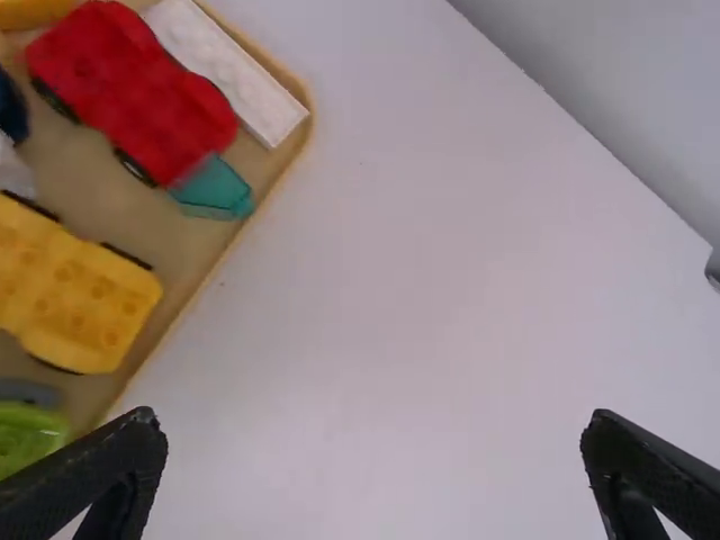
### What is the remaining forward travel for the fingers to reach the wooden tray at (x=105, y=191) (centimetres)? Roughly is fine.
About 16 cm

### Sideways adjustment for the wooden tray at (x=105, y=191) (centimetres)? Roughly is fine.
Left by 14 cm

